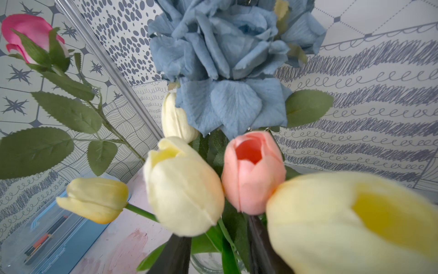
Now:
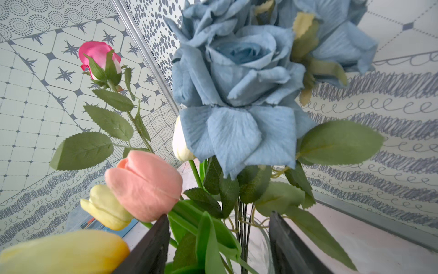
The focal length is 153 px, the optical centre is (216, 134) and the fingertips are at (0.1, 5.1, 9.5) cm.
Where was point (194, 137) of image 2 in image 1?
[197, 112]
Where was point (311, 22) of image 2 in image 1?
[287, 8]
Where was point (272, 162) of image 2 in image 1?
[271, 123]
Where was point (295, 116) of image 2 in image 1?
[281, 85]
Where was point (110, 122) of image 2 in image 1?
[69, 113]
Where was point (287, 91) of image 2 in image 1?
[279, 64]
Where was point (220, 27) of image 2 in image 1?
[220, 0]
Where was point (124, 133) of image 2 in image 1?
[90, 124]
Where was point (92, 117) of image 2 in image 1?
[45, 107]
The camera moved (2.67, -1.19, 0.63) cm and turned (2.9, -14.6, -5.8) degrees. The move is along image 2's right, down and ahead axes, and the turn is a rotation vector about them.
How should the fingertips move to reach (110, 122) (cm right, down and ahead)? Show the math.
Same point in image 1: (69, 113)
Lens distortion: small
Without the rotation = (69, 113) rotated by (-2.9, 14.6, 5.8) degrees = (133, 113)
Disparity in x = 133 - 110 = 23 px
Pixels from centre = 133 - 216 = -83 px
Depth = (focal length · move right - pixels from centre · move ahead) / disparity = (153 · 2.67 - (-83) · 0.63) / 23 = (408.51 - (-52.29)) / 23 = 460.8 / 23 = 20.0 cm
Right of the camera ≈ -13.9 cm
Down from the camera ≈ -1.3 cm
Offset = (right, down, depth) - fingertips = (-13.9, -1.3, 20.0) - (0.1, 5.1, 9.5) = (-14.0, -6.4, 10.5) cm
Would the fingertips close on that exact spot? no
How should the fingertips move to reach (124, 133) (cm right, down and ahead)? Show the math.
Same point in image 1: (90, 124)
Lens distortion: small
Without the rotation = (90, 124) rotated by (-2.9, 14.6, 5.8) degrees = (146, 124)
Disparity in x = 146 - 124 = 22 px
Pixels from centre = 146 - 216 = -70 px
Depth = (focal length · move right - pixels from centre · move ahead) / disparity = (153 · 2.67 - (-70) · 0.63) / 22 = (408.51 - (-44.1)) / 22 = 452.61 / 22 = 20.6 cm
Right of the camera = (x - centre x) · depth / focal length = (124 - 216) · 20.6 / 153 = -12.4 cm
Down from the camera = (y - centre y) · depth / focal length = (133 - 134) · 20.6 / 153 = -0.1 cm
Offset = (right, down, depth) - fingertips = (-12.4, -0.1, 20.6) - (0.1, 5.1, 9.5) = (-12.5, -5.2, 11.1) cm
Would the fingertips close on that exact spot? no
